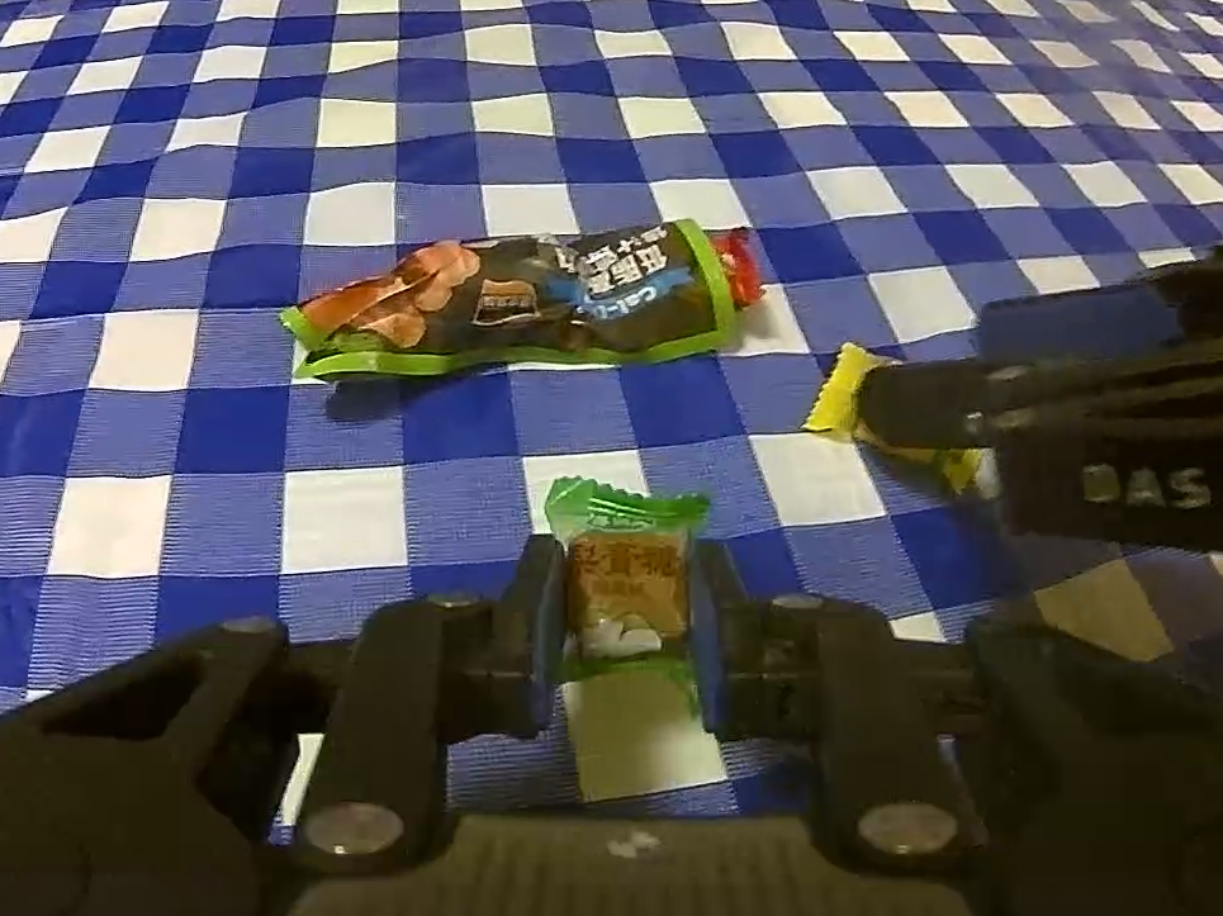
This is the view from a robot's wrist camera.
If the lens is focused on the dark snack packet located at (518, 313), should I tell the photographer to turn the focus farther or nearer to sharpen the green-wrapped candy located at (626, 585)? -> nearer
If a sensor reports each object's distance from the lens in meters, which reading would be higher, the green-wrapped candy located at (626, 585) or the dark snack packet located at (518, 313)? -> the dark snack packet
